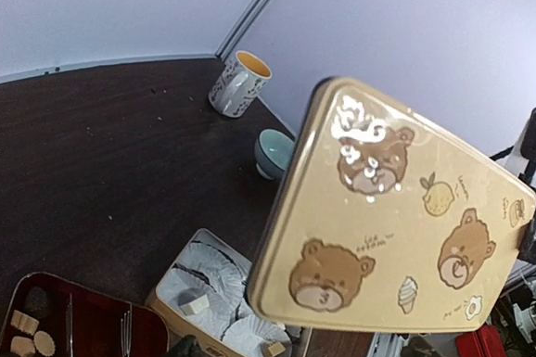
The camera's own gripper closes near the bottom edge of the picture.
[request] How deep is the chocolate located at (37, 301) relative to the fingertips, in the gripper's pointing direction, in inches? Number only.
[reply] 3.3
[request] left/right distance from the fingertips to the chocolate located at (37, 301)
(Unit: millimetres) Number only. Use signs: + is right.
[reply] -250
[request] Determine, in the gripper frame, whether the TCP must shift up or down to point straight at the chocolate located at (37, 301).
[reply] down
